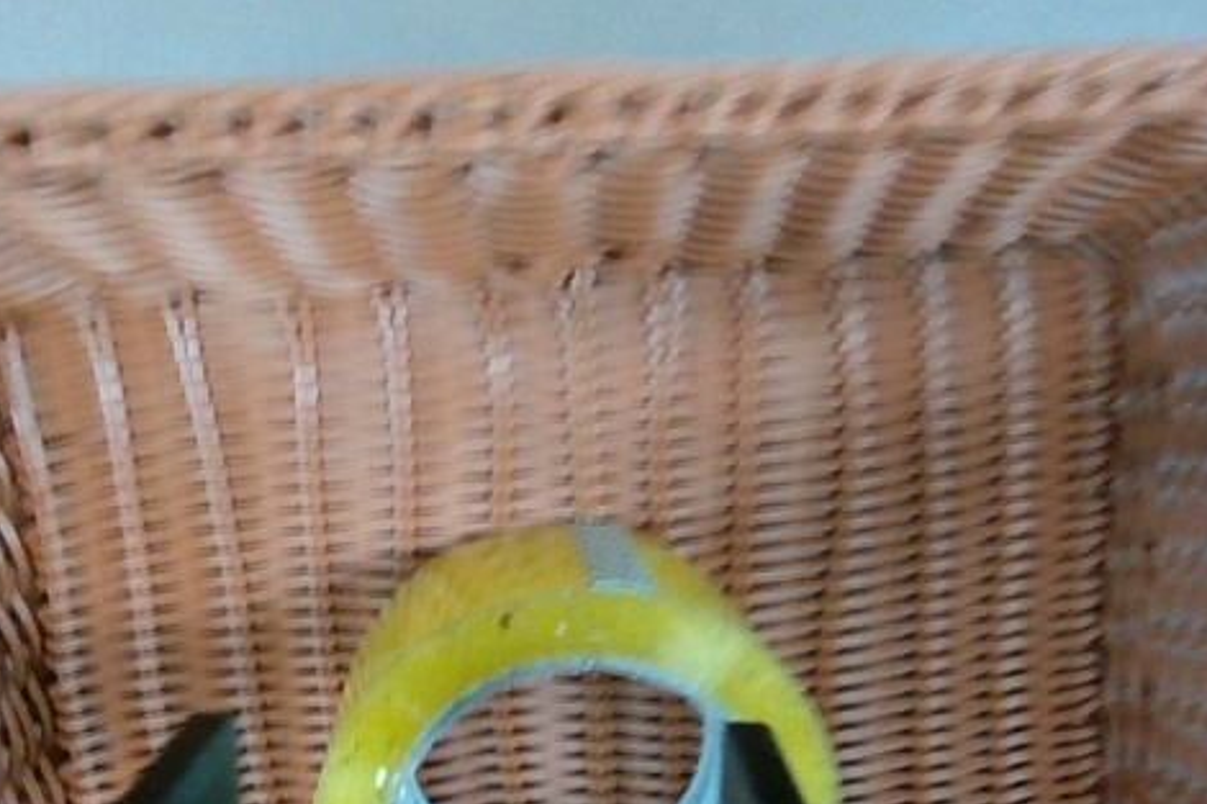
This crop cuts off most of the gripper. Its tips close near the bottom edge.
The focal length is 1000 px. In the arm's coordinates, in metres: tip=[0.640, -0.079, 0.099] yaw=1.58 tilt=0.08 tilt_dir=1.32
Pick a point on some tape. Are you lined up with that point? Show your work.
Tape: pixel (484, 646)
Spot straight below the gripper: (476, 697)
Offset right in the picture ≈ 0.002 m
Offset up in the picture ≈ 0.011 m
Picture right, in the arm's axes = (cos(yaw), sin(yaw)) = (cos(1.58), sin(1.58)) = (-0.009, 1.000)
Picture up, in the arm's axes = (-sin(yaw), cos(yaw)) = (-1.000, -0.009)
Move = offset right × picture right + offset up × picture up = 0.002 × (-0.009, 1.000) + 0.011 × (-1.000, -0.009) = (-0.011, 0.002) m
Target = tip + move = (0.640, -0.079) + (-0.011, 0.002) = (0.629, -0.077) m
Distance to move = √((-0.011)² + 0.002²) = 0.011 m
Lined up (within 0.02 m)? 0.011 < 0.02, so yes
